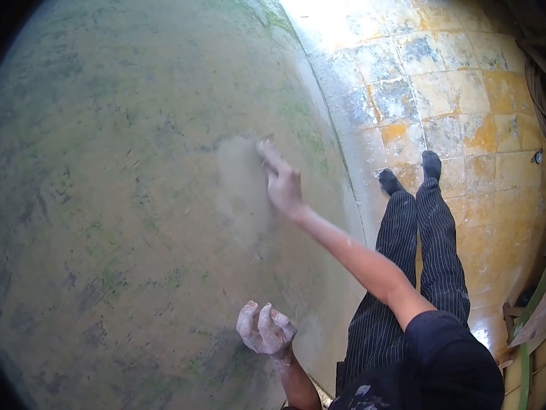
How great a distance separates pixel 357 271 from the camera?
13.48 inches

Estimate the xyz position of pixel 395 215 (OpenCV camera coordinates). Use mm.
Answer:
(538, 41, 806)

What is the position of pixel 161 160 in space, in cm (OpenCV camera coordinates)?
(-14.5, -5.9, 24.1)

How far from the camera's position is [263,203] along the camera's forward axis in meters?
0.402

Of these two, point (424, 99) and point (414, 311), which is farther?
point (424, 99)

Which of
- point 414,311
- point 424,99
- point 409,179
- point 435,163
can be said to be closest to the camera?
point 414,311

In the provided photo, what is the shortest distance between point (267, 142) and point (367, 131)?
648 millimetres

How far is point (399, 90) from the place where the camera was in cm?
68.1

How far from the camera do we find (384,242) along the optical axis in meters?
0.758

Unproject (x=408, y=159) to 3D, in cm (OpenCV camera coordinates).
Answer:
(62.7, -22.3, 81.3)

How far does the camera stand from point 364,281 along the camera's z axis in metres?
0.339

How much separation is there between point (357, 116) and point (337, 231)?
709 mm

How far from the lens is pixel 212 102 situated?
12.60 inches

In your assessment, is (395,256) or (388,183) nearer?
(395,256)

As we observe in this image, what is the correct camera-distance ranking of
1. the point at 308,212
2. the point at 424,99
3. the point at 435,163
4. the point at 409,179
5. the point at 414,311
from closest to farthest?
the point at 414,311
the point at 308,212
the point at 424,99
the point at 435,163
the point at 409,179

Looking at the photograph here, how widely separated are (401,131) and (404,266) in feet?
1.923

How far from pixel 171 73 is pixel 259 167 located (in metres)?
0.245

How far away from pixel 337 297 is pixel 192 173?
0.604m

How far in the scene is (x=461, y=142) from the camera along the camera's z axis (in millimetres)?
622

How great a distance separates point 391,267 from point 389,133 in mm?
730

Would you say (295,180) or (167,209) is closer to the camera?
(167,209)

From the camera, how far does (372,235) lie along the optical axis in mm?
1078

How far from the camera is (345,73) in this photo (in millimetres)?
760
